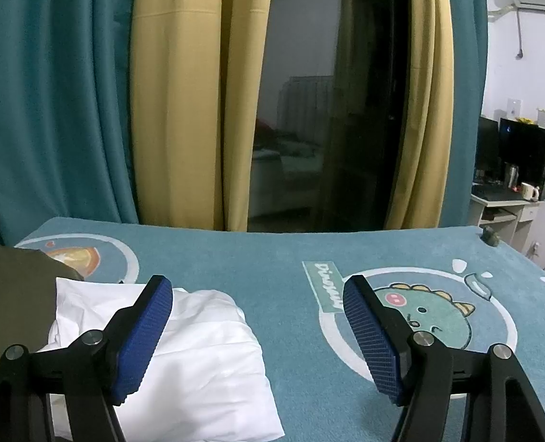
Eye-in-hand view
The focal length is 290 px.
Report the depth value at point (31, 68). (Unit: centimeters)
Around 39.5 cm.
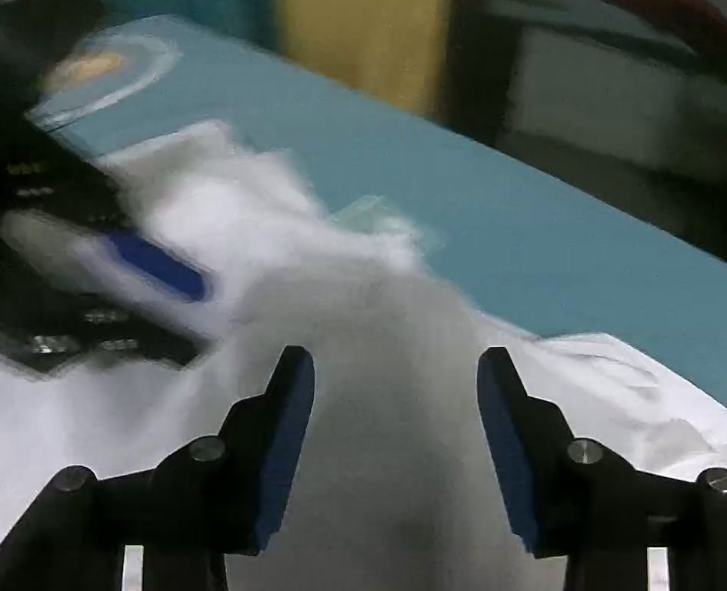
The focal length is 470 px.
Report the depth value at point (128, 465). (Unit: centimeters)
Around 18.6 cm.
